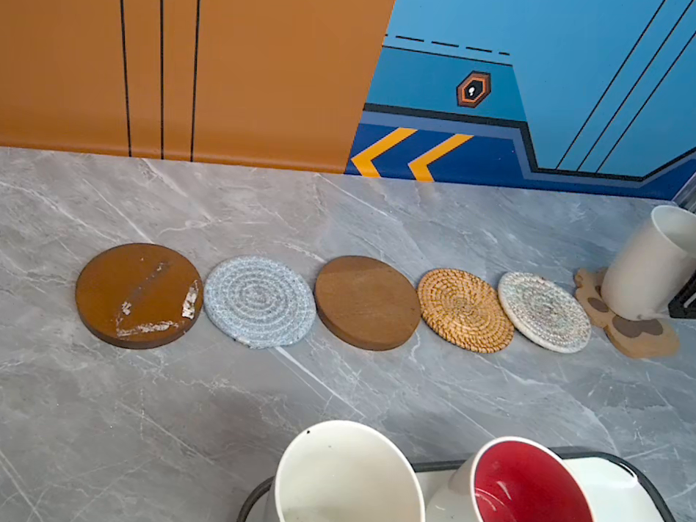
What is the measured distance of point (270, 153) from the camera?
63.7 centimetres

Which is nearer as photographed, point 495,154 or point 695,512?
point 695,512

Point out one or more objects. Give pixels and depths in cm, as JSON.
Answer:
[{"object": "cream cup", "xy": [653, 263], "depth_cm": 54.0}, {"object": "paw-print coaster", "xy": [636, 334], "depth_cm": 58.1}]

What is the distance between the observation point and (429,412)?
43.7 centimetres

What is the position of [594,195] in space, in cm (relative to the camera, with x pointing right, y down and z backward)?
(36.1, -8.7, -78.9)

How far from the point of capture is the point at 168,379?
0.387m

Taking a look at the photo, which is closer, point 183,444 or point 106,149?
point 183,444

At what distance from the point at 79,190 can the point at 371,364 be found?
34.5 cm

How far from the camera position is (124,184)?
0.527m

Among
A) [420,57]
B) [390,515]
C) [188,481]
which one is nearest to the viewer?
[390,515]

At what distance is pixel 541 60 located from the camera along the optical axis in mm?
649

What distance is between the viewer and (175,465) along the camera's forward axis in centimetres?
34.2

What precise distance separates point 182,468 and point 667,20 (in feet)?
2.346

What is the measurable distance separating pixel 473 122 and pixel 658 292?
0.291 meters

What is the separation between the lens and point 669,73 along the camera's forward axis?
0.713m

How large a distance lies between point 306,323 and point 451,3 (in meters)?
0.365

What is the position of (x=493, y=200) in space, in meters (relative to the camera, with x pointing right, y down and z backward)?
(0.193, -0.074, -0.707)

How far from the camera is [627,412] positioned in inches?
19.96
